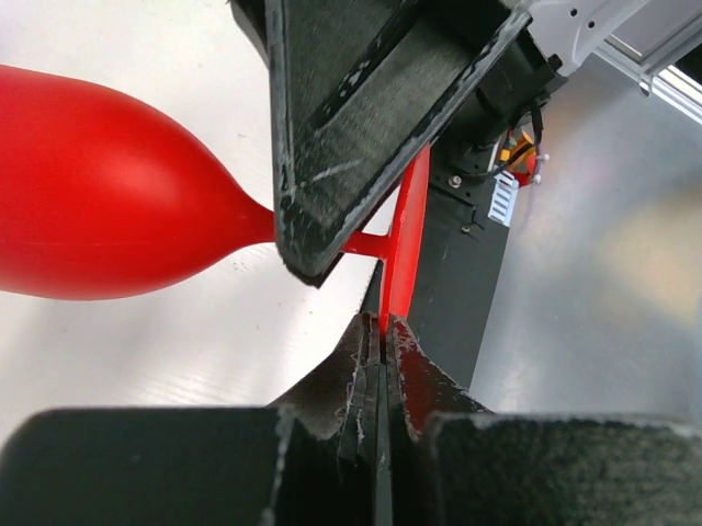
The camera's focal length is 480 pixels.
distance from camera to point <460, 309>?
It's roughly 483 mm from the lens.
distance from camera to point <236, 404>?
It's roughly 396 mm from the lens.
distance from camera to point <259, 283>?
It's roughly 431 mm from the lens.
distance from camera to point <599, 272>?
It's roughly 558 mm from the lens.
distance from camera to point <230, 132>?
It's roughly 466 mm from the lens.
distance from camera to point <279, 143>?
It's roughly 121 mm from the lens.
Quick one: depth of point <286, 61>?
Approximately 119 mm.
